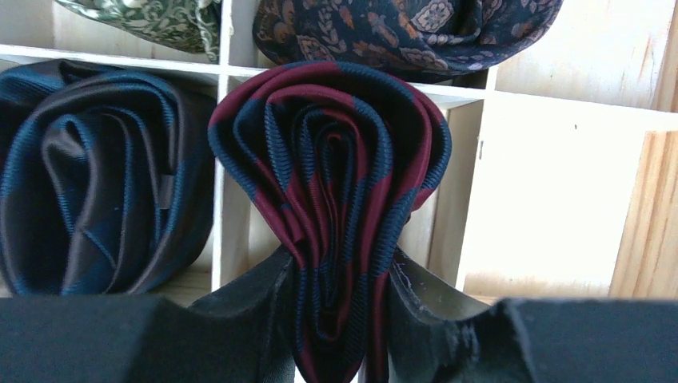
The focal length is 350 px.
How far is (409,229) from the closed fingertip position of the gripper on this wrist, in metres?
0.062

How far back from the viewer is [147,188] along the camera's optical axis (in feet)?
0.442

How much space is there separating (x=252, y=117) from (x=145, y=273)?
0.079m

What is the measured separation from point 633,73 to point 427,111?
157 mm

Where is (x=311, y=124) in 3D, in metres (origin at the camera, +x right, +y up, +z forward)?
(-0.009, 0.021, 0.103)

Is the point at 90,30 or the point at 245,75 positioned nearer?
the point at 245,75

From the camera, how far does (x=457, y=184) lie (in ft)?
0.544

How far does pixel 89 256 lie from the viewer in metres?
0.123

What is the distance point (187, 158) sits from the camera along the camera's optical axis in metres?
0.134

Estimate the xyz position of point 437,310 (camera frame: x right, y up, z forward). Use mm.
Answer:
(18, -22, 66)

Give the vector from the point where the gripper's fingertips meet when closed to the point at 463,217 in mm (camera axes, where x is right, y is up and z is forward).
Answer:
(55, 8, 5)

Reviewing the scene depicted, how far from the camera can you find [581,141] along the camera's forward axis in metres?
0.188

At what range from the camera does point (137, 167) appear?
0.133 meters

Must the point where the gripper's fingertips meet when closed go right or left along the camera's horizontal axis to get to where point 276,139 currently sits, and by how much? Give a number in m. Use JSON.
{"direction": "left", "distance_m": 0.018}

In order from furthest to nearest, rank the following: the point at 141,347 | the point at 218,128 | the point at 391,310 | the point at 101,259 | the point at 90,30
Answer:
the point at 90,30 → the point at 101,259 → the point at 218,128 → the point at 391,310 → the point at 141,347

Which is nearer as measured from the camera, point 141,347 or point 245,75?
point 141,347

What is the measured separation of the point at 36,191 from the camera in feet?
0.429

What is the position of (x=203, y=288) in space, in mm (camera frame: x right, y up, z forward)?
(-75, -50, 186)

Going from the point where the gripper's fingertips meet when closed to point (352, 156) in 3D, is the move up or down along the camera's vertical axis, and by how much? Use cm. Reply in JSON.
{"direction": "up", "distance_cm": 3.0}

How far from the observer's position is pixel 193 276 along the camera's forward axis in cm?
19.3

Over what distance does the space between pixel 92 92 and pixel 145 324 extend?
0.437 feet

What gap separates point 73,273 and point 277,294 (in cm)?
9.2

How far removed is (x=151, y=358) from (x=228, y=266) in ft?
0.457

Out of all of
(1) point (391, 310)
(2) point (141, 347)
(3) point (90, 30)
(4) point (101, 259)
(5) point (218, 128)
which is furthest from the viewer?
(3) point (90, 30)

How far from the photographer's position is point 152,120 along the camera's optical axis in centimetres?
14.1

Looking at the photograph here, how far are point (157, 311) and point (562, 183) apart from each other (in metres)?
0.214

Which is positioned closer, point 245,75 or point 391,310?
point 391,310
